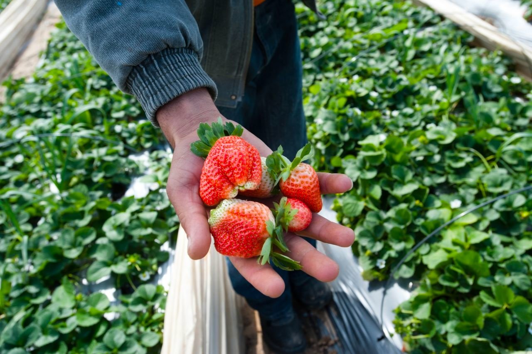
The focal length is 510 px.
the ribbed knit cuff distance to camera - 570 mm
